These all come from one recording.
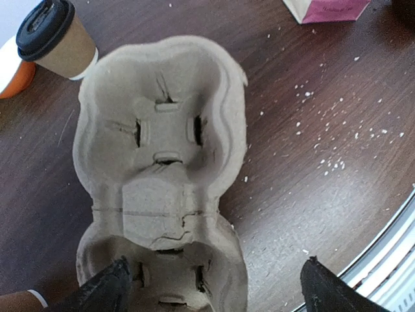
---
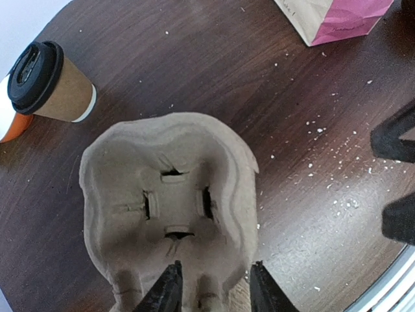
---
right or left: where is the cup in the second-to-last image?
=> Left
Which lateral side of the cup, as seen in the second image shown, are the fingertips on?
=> Right
